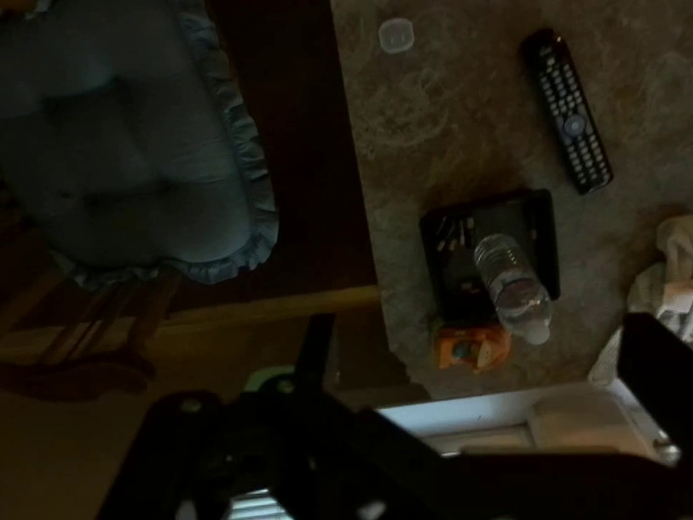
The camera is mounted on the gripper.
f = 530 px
**How far back from the lens is the stone-topped table at (681, 101)? Round it.**
64 centimetres.

**How far off is the black remote at (567, 112) from whoever took this picture? Round it.**
62 centimetres.

**what depth is point (549, 50) at
Round it.**
59 centimetres.

**What's the range from the camera to point (275, 305)? Round it.**
139 centimetres.

**Is the distance from the camera to point (528, 419) smaller than the distance from the camera to point (136, 126)? Write 1 for yes and 0 for no.**
0

**Given 33 centimetres, is the blue cushion at (112, 144) nearer the camera than that? Write 1 for yes and 0 for no.**
0

